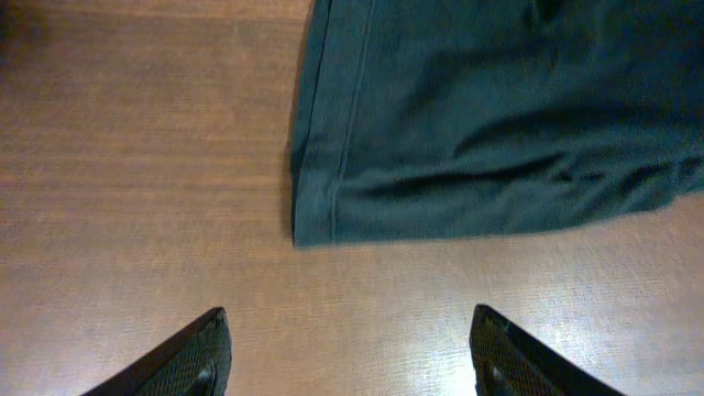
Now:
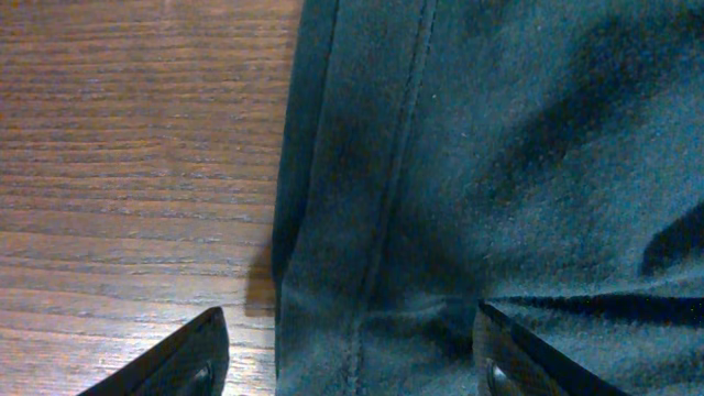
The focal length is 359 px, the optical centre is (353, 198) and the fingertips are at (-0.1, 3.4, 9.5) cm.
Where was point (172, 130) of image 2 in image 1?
[235, 97]
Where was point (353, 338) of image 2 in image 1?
[334, 194]
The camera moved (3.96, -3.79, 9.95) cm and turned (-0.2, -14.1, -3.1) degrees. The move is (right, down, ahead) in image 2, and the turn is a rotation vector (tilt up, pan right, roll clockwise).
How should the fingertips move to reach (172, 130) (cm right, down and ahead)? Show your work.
Same point in image 1: (235, 97)
Lens distortion: small
Corrected for the turn = (235, 97) rotated by (0.2, 14.1, 3.1) degrees = (333, 97)
Disparity in x = 333 - 172 = 161 px
Pixels from centre = 333 - 353 = -20 px
Depth = (focal length * move right - pixels from centre * move ahead) / disparity = (359 * 3.96 - (-20) * 9.95) / 161 = (1421.64 - (-199)) / 161 = 1620.64 / 161 = 10.1 cm
Right of the camera = (x - centre x) * depth / focal length = (172 - 353) * 10.1 / 359 = -5.1 cm
Down from the camera = (y - centre y) * depth / focal length = (130 - 198) * 10.1 / 359 = -1.9 cm
From the fingertips = (right, down, depth) - fingertips = (-5.1, -1.9, 10.1) - (-0.1, 3.4, 9.5) = (-5.0, -5.3, 0.6) cm
Between the fingers? no
